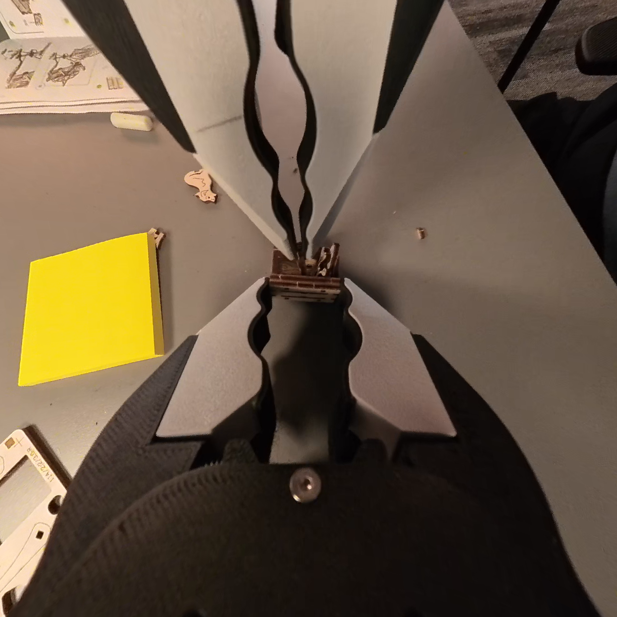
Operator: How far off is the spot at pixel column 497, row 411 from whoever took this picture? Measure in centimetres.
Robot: 13 centimetres.
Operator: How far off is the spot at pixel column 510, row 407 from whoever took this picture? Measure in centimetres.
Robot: 13 centimetres.
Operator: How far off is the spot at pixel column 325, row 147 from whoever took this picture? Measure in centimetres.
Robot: 8 centimetres.
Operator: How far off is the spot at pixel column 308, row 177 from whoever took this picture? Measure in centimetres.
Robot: 9 centimetres.
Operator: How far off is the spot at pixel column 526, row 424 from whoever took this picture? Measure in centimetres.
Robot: 13 centimetres.
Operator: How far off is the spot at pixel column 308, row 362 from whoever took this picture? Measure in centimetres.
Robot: 14 centimetres.
